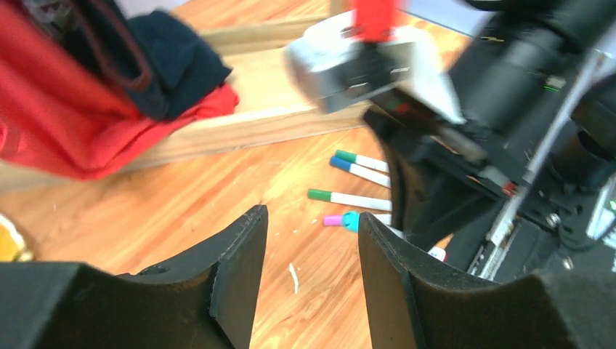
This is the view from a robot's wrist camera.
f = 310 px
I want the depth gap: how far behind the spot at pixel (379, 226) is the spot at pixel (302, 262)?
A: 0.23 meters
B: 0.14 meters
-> A
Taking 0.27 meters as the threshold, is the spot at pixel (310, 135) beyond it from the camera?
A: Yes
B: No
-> A
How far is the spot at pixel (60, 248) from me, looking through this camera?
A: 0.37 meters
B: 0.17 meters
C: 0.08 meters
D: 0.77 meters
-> A
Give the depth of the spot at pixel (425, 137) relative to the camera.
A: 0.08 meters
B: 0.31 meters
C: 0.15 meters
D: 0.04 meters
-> C
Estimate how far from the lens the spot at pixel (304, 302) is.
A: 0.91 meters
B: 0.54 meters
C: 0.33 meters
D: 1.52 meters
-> C
